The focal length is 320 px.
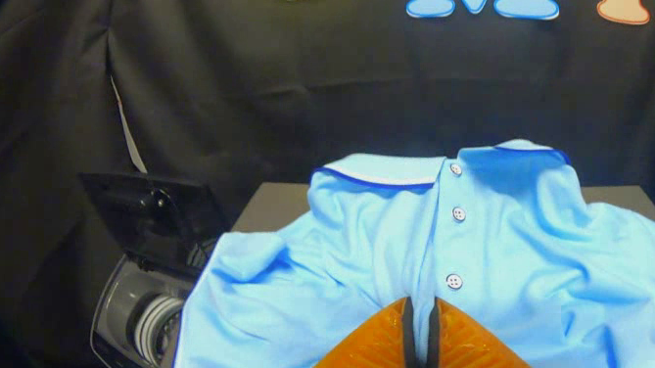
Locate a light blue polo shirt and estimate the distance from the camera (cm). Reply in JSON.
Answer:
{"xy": [538, 253], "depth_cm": 16.3}

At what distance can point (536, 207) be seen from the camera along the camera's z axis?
0.183 m

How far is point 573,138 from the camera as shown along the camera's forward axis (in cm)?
63.9

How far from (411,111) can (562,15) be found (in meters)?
0.468

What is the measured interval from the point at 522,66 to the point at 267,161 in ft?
2.449

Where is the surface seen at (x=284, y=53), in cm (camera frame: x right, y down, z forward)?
(-13.4, -38.1, 77.4)

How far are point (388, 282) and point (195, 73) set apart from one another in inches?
34.76

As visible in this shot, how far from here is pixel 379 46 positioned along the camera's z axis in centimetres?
70.3

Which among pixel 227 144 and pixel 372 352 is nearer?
pixel 372 352

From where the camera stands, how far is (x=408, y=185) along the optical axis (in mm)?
231

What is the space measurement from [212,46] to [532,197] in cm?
88.5

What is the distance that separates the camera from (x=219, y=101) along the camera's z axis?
864 millimetres

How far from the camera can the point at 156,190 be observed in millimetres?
1015

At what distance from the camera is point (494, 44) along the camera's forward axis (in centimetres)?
59.2

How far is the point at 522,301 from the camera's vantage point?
138mm

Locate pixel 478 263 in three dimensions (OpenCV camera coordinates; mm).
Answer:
(85, 55, 167)

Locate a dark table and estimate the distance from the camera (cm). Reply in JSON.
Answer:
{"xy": [273, 204], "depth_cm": 29.9}

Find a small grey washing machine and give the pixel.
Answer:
(136,321)

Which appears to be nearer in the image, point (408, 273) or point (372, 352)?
point (372, 352)

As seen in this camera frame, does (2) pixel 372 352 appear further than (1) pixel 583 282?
No
